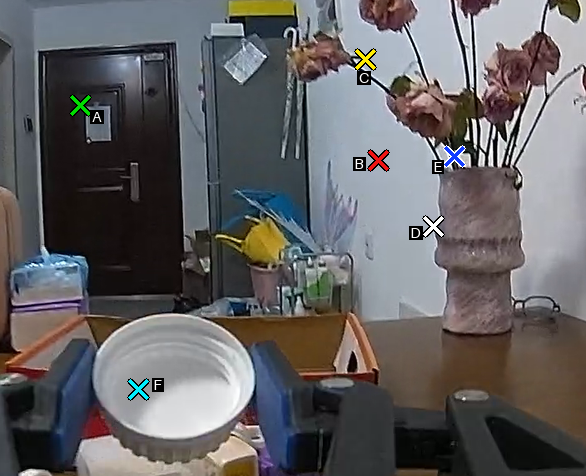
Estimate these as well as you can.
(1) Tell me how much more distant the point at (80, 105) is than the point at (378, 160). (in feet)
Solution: About 8.9 feet.
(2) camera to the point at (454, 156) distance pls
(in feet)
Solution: Around 2.8 feet.
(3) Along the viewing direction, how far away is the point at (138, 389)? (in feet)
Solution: Roughly 0.4 feet.
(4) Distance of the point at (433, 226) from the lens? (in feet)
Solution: Roughly 5.3 feet.
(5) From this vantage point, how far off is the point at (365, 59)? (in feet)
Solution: Close to 7.0 feet.
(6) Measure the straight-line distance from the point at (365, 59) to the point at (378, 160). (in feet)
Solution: Straight line: 1.2 feet.
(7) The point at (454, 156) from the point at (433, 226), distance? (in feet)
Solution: 2.6 feet or so.
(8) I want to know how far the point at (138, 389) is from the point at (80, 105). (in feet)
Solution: ~16.7 feet
